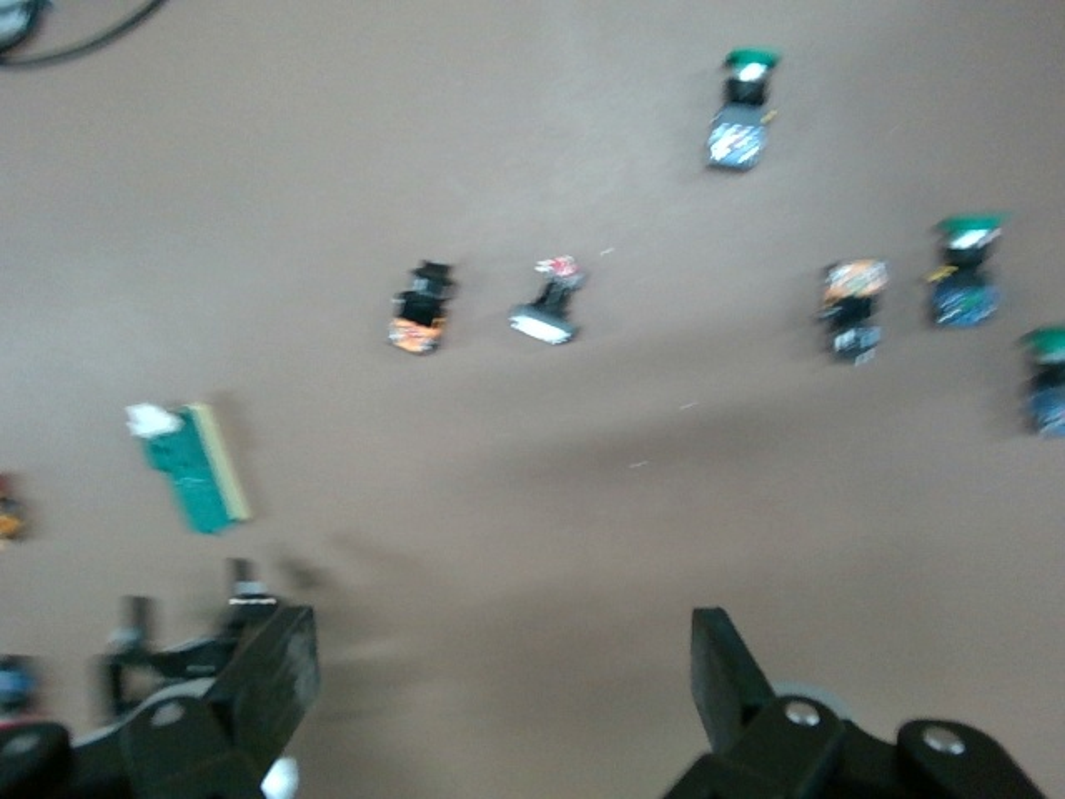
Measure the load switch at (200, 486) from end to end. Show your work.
Actual size ≈ 12.2 cm
Opposite edges: (167, 409), (220, 530)
Size in pixels = √((220 - 167)² + (530 - 409)²) = 132 px
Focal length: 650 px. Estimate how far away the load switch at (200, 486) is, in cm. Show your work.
Distance from the camera = focal length · actual size / size in pixels = 650 · 12.2 / 132 = 60.1 cm
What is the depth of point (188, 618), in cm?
67.3
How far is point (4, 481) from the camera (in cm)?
66.8
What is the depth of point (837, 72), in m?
0.469
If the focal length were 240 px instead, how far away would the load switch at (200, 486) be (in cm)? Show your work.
Distance from the camera = focal length · actual size / size in pixels = 240 · 12.2 / 132 = 22.2 cm
